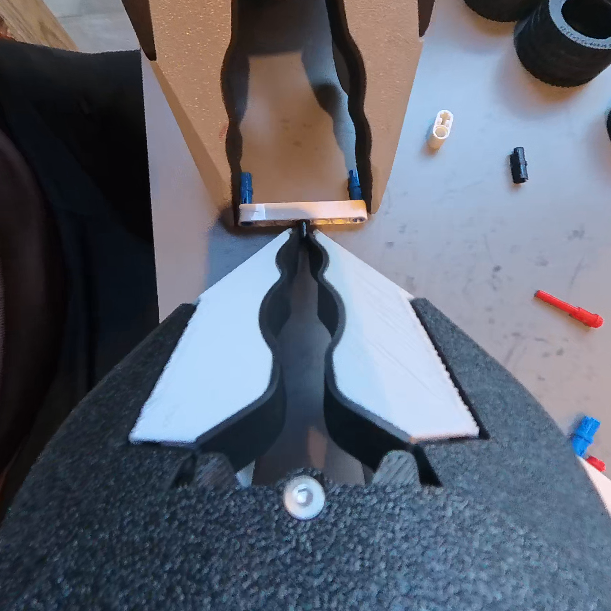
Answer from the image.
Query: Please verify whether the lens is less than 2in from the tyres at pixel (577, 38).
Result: Nope
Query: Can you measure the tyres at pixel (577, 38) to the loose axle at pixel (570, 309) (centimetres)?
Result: ~11.8cm
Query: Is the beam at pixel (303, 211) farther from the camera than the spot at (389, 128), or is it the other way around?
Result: The beam at pixel (303, 211)
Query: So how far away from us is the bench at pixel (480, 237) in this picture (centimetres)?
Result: ~15.5cm
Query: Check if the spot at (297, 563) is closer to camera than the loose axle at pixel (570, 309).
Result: Yep
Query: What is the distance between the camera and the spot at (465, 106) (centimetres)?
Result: ~16.3cm
